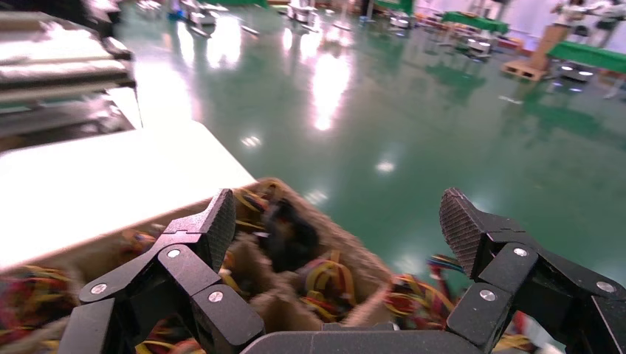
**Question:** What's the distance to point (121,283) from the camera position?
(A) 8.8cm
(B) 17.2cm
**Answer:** (A)

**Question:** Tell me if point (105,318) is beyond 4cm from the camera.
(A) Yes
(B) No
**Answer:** (A)

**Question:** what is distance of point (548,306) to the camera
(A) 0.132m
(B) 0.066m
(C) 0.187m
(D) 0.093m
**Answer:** (D)

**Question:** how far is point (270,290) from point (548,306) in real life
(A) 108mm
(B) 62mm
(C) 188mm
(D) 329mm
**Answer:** (D)

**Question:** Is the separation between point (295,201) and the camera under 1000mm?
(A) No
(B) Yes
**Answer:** (B)

